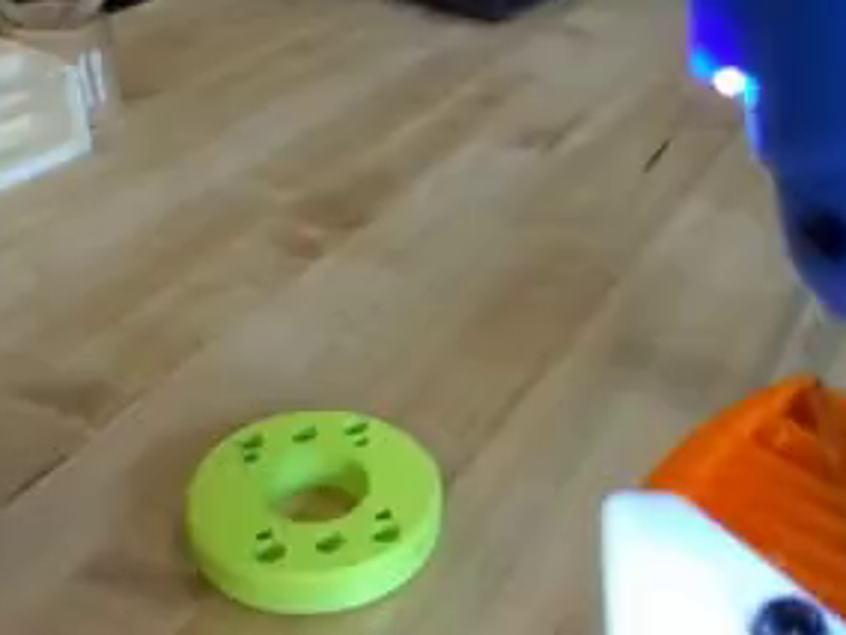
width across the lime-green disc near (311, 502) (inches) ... 3
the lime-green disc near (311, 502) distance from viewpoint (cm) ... 41
